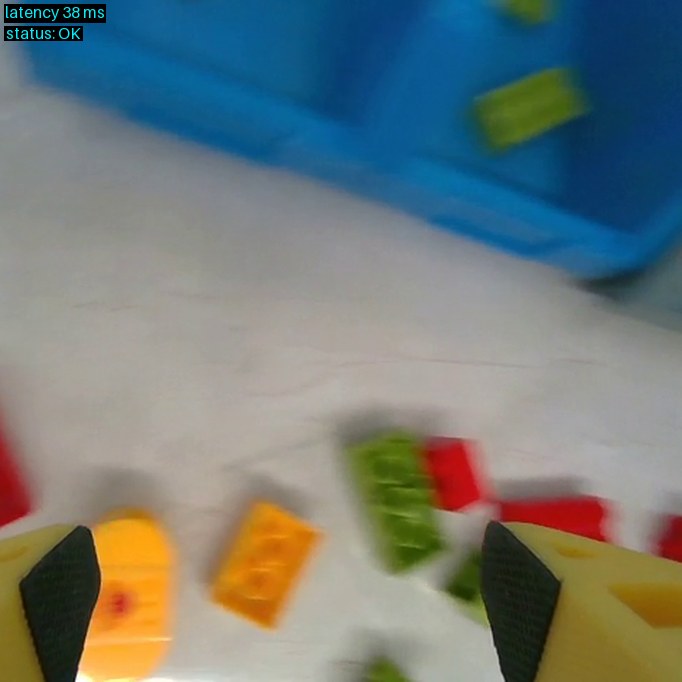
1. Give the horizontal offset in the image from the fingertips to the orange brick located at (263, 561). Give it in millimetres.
left 9 mm
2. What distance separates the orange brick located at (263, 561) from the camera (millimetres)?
244 mm
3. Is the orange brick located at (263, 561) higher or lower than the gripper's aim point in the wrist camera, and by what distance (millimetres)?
down 121 mm
